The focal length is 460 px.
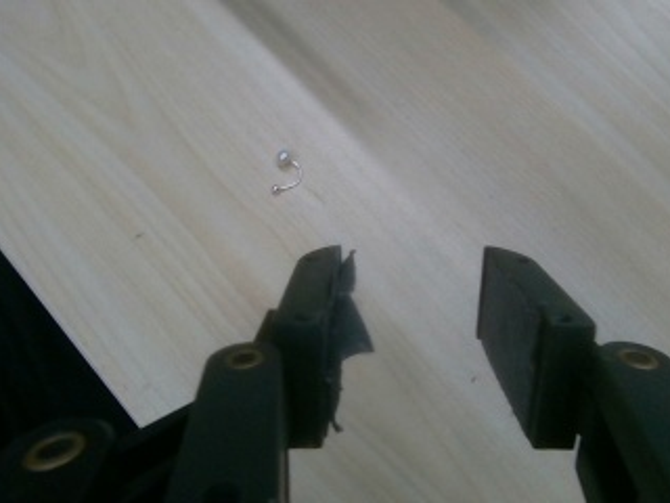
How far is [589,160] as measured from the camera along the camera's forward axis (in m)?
0.168

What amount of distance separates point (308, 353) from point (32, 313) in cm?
15.2

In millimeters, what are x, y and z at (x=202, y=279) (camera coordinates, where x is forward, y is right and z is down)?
(162, -46, 10)

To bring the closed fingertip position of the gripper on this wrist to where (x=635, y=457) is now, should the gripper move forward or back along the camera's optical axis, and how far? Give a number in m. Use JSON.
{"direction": "back", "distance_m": 0.059}

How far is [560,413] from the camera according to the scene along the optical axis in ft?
0.237

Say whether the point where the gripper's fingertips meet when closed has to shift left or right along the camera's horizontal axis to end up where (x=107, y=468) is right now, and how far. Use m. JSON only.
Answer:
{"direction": "left", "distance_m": 0.045}

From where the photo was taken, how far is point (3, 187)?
0.172 m

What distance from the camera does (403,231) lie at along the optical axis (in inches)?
6.44

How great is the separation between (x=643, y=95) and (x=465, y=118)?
0.075 meters

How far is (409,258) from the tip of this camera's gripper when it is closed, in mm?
51

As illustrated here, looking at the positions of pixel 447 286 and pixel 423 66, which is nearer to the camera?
pixel 447 286

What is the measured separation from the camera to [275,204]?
16.7cm

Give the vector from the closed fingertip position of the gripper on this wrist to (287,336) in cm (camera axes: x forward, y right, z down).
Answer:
(-3.7, -2.5, 0.7)

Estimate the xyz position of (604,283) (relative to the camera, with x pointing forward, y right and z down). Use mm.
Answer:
(157, 98, 12)

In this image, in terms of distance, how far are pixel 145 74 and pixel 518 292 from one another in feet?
0.540

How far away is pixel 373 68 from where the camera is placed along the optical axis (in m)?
0.179

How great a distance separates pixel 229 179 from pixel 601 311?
0.468ft

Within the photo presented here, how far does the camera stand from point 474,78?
6.97 inches

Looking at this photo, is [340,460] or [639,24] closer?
[340,460]

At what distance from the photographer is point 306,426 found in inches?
2.96

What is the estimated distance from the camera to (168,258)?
16.4 cm

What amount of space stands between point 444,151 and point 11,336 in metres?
0.180

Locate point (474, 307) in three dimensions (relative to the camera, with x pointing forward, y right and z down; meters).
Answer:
(0.157, 0.049, 0.019)

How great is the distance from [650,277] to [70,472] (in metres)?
0.179

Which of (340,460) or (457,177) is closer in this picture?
(340,460)
